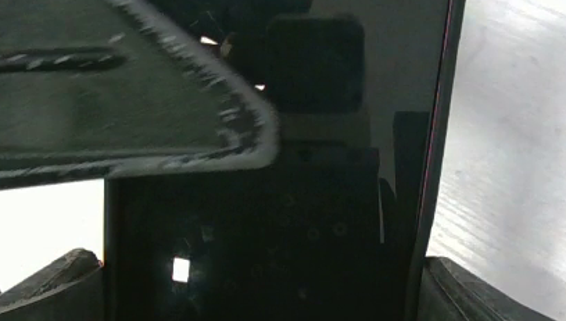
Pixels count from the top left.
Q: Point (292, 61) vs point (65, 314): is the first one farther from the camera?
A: Yes.
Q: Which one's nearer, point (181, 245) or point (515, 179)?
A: Point (181, 245).
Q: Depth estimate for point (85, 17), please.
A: About 11.5 centimetres.
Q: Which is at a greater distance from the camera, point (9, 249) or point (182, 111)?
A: Point (9, 249).
